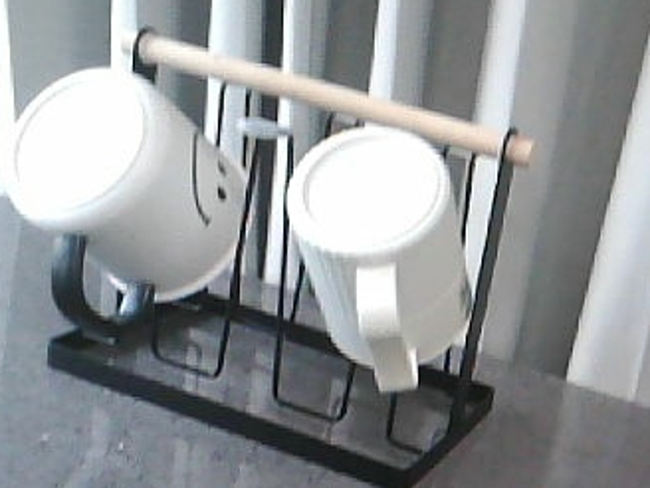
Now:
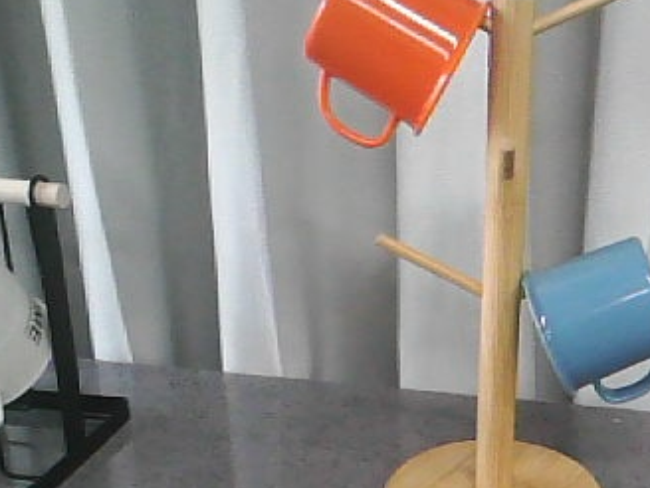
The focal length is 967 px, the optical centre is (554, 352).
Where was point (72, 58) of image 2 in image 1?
[520, 24]
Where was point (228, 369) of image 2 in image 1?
[574, 381]
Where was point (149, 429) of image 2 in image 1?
[513, 427]
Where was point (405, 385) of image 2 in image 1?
out of view
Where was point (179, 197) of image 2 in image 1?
[572, 189]
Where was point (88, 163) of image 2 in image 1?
hidden
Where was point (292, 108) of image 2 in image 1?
out of view
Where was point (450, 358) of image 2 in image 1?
out of view
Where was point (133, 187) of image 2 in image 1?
[532, 170]
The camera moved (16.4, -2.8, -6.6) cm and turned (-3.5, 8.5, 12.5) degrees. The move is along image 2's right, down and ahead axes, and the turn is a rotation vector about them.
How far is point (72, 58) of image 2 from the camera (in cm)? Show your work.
In image 1: (520, 24)
Lens distortion: small
With the camera's turn undone = (520, 24) rotated by (3.5, -8.5, -12.5) degrees = (292, -19)
Disparity in x = 292 - 72 = 220 px
Pixels from centre = 292 - 554 = -262 px
Depth = (focal length · move right - pixels from centre · move ahead) / disparity = (967 · 16.4 - (-262) · (-6.6)) / 220 = (15858.8 - 1729.2) / 220 = 14129.6 / 220 = 64.2 cm
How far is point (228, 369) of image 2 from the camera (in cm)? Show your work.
In image 1: (574, 381)
Lens distortion: small
With the camera's turn undone = (574, 381) rotated by (3.5, -8.5, -12.5) degrees = (430, 333)
Disparity in x = 430 - 228 = 202 px
Pixels from centre = 430 - 554 = -124 px
Depth = (focal length · move right - pixels from centre · move ahead) / disparity = (967 · 16.4 - (-124) · (-6.6)) / 202 = (15858.8 - 818.4) / 202 = 15040.4 / 202 = 74.5 cm
